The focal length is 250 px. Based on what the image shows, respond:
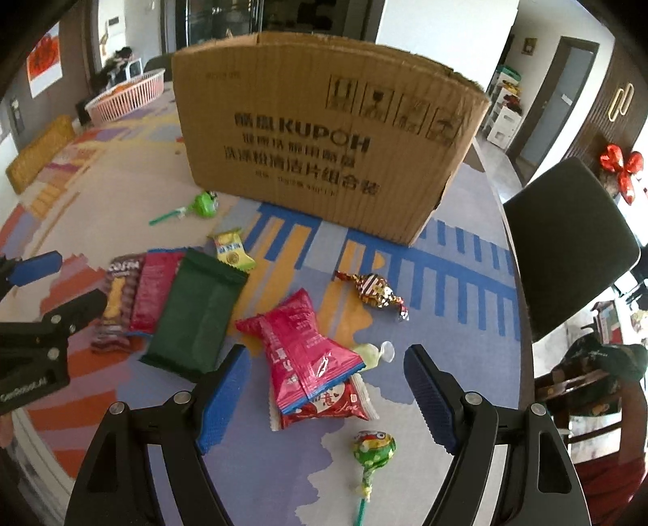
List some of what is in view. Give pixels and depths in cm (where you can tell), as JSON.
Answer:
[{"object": "wrapped candy", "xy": [375, 289], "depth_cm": 17.5}, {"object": "brown Costa packet", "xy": [117, 300], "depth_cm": 15.0}, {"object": "red-pink packet", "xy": [300, 344], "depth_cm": 13.4}, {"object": "dark chair", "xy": [567, 242]}, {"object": "dark green packet", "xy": [195, 315], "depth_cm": 14.6}, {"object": "cardboard box", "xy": [324, 134], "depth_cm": 14.7}]

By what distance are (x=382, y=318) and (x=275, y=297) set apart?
81mm

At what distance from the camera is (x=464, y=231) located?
0.249m

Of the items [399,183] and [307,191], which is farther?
[307,191]

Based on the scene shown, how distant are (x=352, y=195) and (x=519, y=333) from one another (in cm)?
20.8

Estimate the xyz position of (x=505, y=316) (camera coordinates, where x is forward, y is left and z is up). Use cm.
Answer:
(19.7, -17.4, -3.7)

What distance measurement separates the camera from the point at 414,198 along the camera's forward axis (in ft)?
0.555

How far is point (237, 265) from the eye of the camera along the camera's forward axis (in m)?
0.182

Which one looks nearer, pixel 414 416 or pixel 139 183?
pixel 414 416

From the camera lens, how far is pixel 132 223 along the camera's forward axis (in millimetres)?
199

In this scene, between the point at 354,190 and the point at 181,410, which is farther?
the point at 354,190

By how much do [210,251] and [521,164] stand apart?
3627 mm

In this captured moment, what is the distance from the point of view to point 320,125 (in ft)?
0.465

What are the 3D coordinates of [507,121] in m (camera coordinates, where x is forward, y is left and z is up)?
(2.089, -2.304, 2.013)

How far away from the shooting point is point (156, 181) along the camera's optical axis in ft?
0.769

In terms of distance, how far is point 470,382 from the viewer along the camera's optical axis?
162 millimetres

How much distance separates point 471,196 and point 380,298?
235 millimetres

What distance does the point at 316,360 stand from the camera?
134mm
